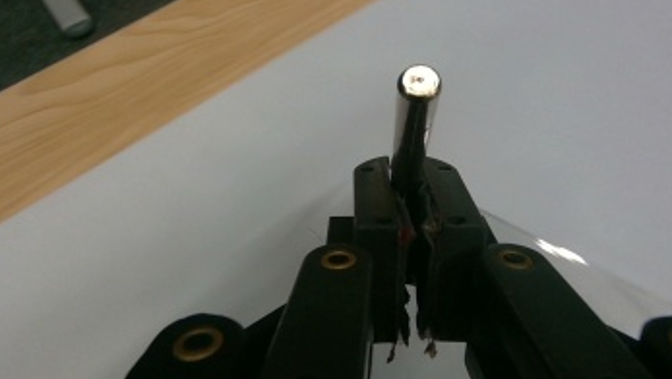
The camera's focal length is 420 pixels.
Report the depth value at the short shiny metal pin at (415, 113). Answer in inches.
3.0 inches
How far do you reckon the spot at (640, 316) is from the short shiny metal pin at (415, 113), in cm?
11.2 centimetres
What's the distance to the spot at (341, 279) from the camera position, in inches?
2.7 inches
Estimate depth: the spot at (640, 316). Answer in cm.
12.9 centimetres
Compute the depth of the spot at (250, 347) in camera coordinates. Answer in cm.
6.3 centimetres
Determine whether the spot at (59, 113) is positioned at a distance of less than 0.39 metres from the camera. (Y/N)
Y
